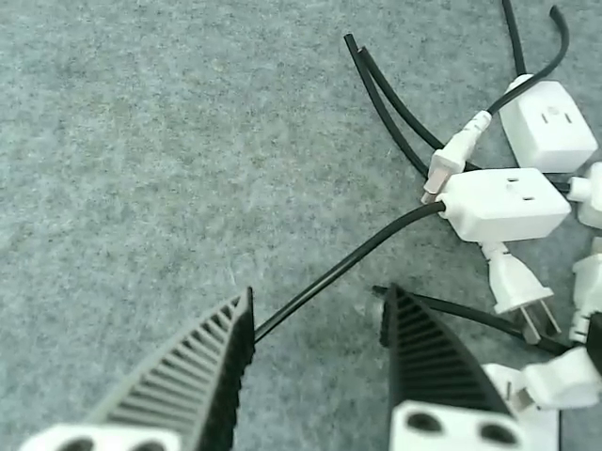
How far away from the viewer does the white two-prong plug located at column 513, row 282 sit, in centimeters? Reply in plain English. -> In camera coordinates, the white two-prong plug located at column 513, row 282 has a depth of 18.3cm.
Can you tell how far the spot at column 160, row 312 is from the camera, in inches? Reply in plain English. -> The camera is separated from the spot at column 160, row 312 by 7.2in.
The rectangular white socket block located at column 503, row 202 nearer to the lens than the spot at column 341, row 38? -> yes
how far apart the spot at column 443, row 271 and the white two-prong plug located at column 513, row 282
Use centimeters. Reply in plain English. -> The straight-line distance between the spot at column 443, row 271 and the white two-prong plug located at column 513, row 282 is 2.9cm.
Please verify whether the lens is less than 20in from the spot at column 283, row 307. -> yes
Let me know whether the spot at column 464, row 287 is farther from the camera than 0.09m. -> yes
